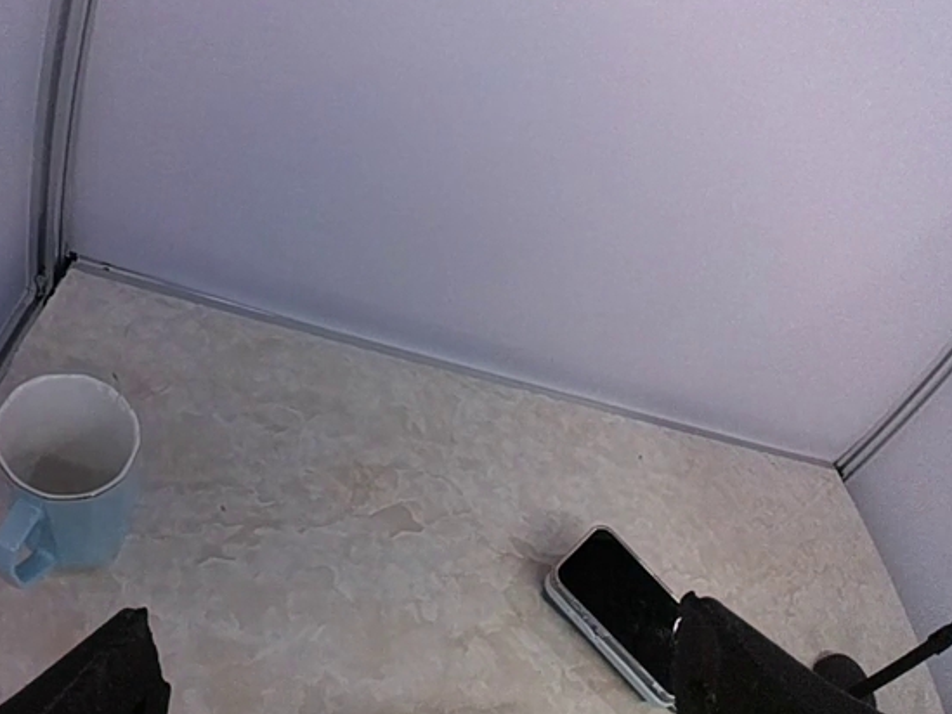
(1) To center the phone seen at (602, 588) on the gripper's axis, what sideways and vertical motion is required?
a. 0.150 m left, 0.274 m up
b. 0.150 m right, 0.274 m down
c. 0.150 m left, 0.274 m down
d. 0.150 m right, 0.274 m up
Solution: b.
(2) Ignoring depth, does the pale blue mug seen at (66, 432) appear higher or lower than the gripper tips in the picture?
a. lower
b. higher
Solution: b.
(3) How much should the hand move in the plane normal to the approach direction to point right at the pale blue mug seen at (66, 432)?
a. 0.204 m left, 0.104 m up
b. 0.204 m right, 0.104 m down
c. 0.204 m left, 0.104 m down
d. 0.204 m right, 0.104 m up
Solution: c.
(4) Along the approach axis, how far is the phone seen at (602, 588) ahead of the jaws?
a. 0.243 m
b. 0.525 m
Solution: a.
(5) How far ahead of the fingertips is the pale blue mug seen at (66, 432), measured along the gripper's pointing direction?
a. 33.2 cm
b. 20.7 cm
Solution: b.
